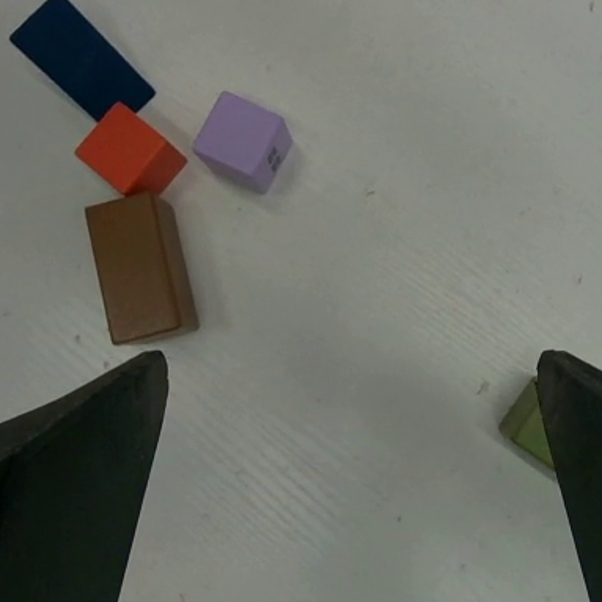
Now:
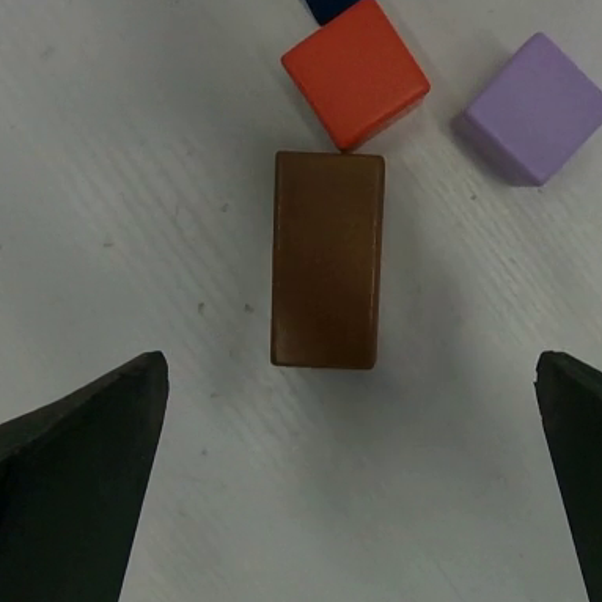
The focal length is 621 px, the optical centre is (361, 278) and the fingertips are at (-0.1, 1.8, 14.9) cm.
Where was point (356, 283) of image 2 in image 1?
[155, 275]
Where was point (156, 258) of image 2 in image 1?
[39, 313]
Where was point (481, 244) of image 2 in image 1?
[253, 237]
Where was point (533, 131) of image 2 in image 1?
[239, 148]
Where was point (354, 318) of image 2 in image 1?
[160, 297]
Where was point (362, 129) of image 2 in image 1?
[135, 179]
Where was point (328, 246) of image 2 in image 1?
[131, 256]
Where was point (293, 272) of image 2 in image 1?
[112, 279]
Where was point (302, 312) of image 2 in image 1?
[126, 304]
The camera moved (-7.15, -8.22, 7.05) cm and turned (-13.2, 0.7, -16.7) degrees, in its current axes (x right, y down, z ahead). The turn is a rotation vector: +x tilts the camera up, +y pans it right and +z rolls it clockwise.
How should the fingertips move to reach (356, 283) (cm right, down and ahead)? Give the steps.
Match in image 1: (155, 275)
Lens distortion: small
Without the rotation = (155, 275) rotated by (13.2, -0.7, 16.7) degrees = (170, 67)
Parallax in y = 67 − 283 = -216 px
Pixels from centre = 67 − 278 = -211 px
Depth = (focal length × move down − pixels from centre × move ahead) / parallax = (621 × (-8.22) − (-211) × 7.05) / (-216) = (-5104.62 − (-1487.55)) / (-216) = -3617.07 / (-216) = 16.7 cm
Right of the camera = (x − centre x) × depth / focal length = (356 − 361) × 16.7 / 621 = -0.1 cm
Down from the camera = (y − centre y) × depth / focal length = (283 − 278) × 16.7 / 621 = 0.1 cm
From the fingertips = (right, down, depth) − fingertips = (-0.1, 0.1, 16.7) − (-0.1, 1.8, 14.9) = (0.0, -1.7, 1.8) cm
Would the fingertips close on that exact spot? no
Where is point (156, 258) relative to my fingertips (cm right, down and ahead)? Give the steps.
Match in image 1: (39, 313)
Lens distortion: small
Without the rotation = (39, 313) rotated by (13.2, -0.7, 16.7) degrees = (44, 71)
Parallax in y = 71 − 258 = -187 px
Pixels from centre = 71 − 278 = -207 px
Depth = (focal length × move down − pixels from centre × move ahead) / parallax = (621 × (-8.22) − (-207) × 7.05) / (-187) = (-5104.62 − (-1459.35)) / (-187) = -3645.27 / (-187) = 19.5 cm
Right of the camera = (x − centre x) × depth / focal length = (156 − 361) × 19.5 / 621 = -6.4 cm
Down from the camera = (y − centre y) × depth / focal length = (258 − 278) × 19.5 / 621 = -0.6 cm
From the fingertips = (right, down, depth) − fingertips = (-6.4, -0.6, 19.5) − (-0.1, 1.8, 14.9) = (-6.3, -2.4, 4.6) cm
Would the fingertips close on that exact spot? no
